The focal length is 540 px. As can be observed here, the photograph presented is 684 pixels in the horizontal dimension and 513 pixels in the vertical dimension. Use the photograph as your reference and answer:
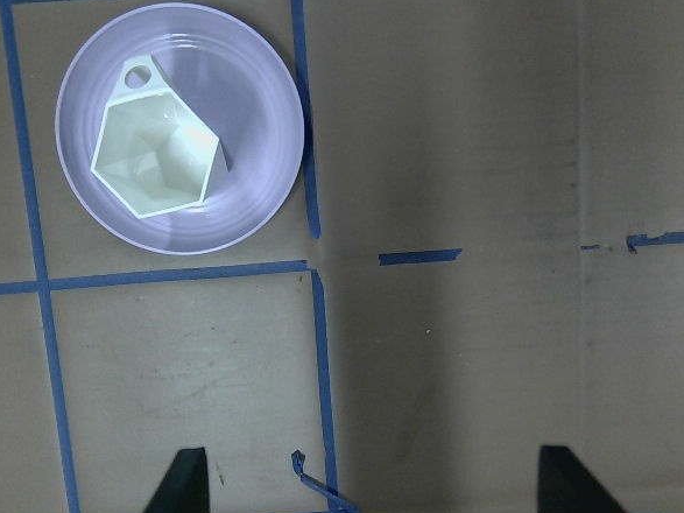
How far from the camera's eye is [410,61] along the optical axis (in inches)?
18.18

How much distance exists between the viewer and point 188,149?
0.46 metres

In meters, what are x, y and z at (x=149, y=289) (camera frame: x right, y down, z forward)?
(-0.171, 0.030, 0.478)

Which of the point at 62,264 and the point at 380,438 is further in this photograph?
the point at 380,438

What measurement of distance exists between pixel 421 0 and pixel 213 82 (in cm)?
18.8

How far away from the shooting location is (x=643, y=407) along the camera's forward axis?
513mm

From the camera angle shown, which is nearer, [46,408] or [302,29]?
[302,29]

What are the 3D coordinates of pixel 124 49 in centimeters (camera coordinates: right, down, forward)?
(-18.0, -17.1, 44.2)

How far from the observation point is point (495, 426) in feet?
1.67

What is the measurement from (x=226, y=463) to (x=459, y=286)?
271 millimetres

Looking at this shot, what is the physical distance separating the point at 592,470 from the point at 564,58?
1.257ft

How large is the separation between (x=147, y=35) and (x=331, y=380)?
337 millimetres

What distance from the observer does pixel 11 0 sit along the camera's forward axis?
0.44m

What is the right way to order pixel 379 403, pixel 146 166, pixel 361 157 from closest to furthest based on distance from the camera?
pixel 146 166, pixel 361 157, pixel 379 403

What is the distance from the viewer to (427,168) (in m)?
0.47

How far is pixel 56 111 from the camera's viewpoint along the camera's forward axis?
0.43m

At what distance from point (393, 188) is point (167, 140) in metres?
0.20

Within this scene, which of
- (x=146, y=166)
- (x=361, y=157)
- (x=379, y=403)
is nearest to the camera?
(x=146, y=166)

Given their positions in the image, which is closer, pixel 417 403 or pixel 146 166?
pixel 146 166

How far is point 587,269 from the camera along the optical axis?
493 mm

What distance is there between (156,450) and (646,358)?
46.4 cm

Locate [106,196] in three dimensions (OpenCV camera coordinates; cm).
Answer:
(-20.1, -5.1, 45.8)

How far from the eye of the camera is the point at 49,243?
0.47m
